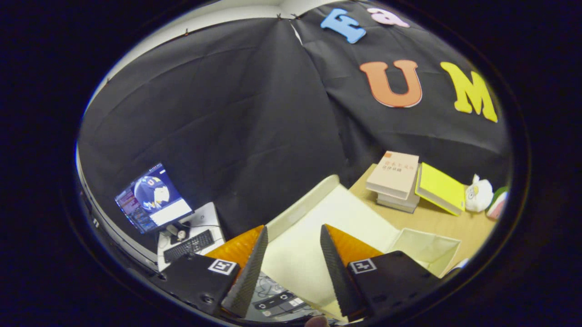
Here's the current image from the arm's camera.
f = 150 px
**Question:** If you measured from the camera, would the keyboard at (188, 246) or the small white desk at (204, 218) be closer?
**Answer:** the keyboard

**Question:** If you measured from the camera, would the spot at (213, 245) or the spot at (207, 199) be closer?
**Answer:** the spot at (213, 245)

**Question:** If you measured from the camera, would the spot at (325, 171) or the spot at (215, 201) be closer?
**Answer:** the spot at (215, 201)

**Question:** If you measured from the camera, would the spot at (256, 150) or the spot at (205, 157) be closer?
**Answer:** the spot at (205, 157)

